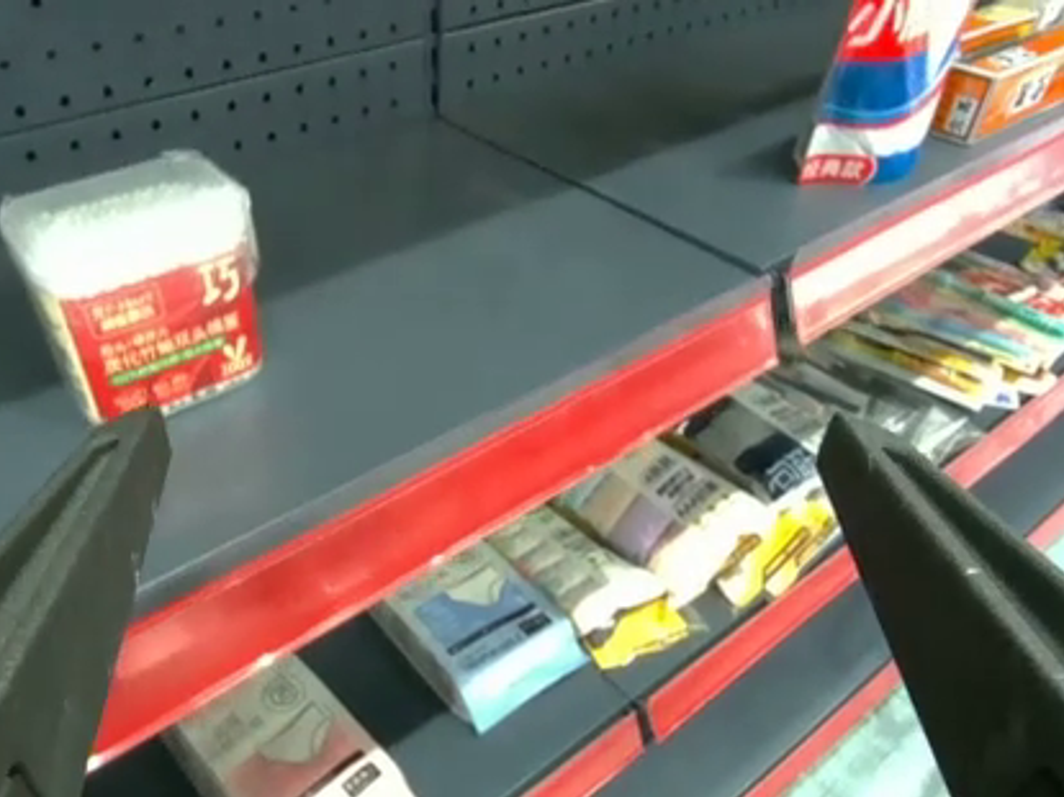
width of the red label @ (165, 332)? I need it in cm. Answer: Approximately 7.5 cm
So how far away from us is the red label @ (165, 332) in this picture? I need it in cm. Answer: Approximately 35.2 cm
